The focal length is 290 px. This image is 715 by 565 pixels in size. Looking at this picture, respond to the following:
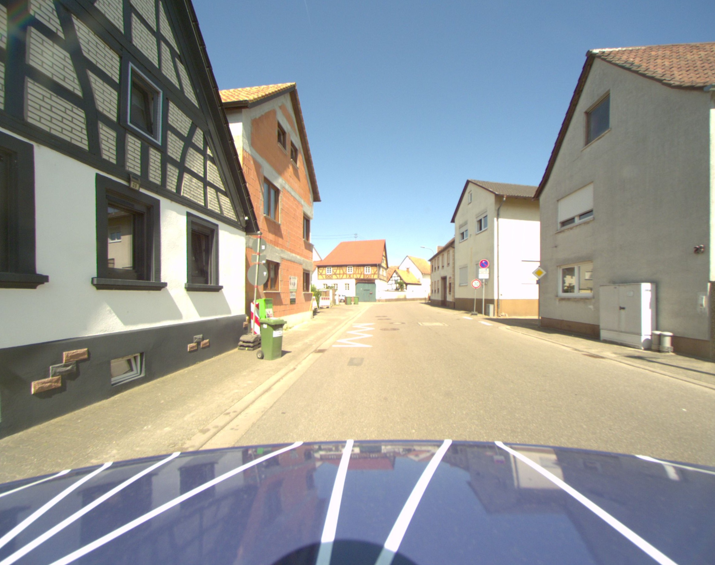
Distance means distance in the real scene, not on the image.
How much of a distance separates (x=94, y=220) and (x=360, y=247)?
161 ft

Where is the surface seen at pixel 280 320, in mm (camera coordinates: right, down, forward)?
(-3192, 1584, 11805)

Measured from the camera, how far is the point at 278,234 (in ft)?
38.4

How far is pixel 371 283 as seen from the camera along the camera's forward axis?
49.4 metres

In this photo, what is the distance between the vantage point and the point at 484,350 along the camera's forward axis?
8.37 meters

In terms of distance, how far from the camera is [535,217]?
19769 millimetres

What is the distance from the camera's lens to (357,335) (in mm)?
11163

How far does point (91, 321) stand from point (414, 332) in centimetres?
1020

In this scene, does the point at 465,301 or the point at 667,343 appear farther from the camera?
the point at 465,301

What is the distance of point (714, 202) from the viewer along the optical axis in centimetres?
652

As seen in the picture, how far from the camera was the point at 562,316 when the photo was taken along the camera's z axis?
11732 mm

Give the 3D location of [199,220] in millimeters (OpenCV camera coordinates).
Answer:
(-3391, -1305, 6168)

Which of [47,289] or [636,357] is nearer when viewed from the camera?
[47,289]

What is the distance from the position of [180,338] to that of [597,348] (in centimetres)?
1101

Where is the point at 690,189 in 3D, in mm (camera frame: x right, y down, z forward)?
(7679, -2129, 6984)

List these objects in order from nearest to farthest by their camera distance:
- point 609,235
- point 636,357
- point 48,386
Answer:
point 48,386 < point 636,357 < point 609,235

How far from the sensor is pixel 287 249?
1261 centimetres

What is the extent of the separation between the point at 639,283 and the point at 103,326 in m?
12.2

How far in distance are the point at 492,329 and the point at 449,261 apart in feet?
57.2

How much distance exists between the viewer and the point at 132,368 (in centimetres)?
437

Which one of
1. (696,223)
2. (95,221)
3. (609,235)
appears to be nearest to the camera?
(95,221)

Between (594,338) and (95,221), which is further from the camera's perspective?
(594,338)

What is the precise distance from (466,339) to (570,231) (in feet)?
19.4
